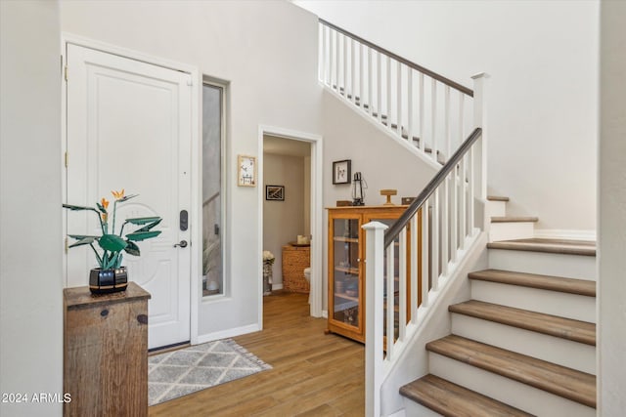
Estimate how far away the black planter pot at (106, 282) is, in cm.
160.7
